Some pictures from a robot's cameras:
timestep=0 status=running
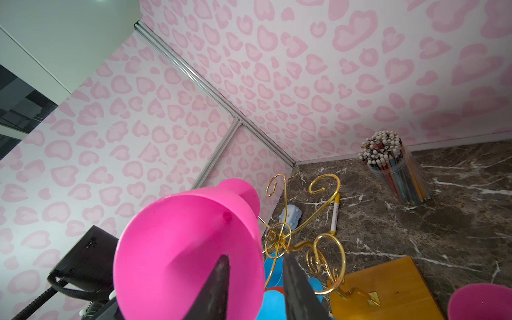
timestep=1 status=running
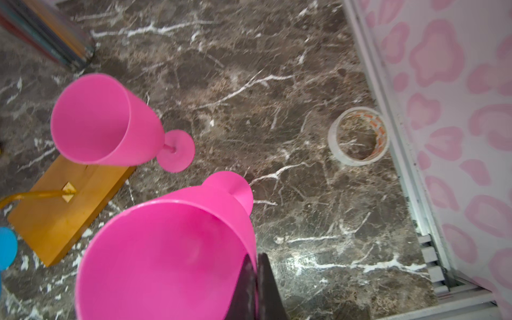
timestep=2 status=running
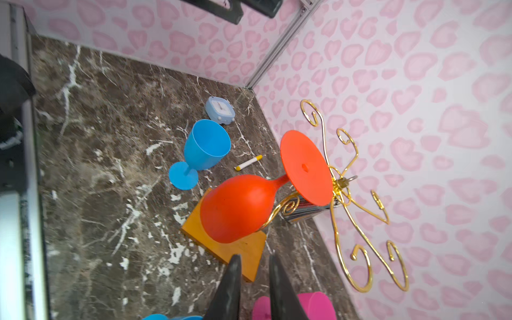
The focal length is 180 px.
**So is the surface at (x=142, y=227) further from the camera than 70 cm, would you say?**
no

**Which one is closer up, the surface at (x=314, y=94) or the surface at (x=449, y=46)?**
the surface at (x=449, y=46)

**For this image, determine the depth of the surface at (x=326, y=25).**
67.9 cm

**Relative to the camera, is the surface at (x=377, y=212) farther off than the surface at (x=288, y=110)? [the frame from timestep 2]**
no

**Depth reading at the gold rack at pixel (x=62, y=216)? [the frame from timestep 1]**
31.4 cm

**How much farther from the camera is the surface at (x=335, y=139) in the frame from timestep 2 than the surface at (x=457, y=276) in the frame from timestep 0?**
35.2 cm

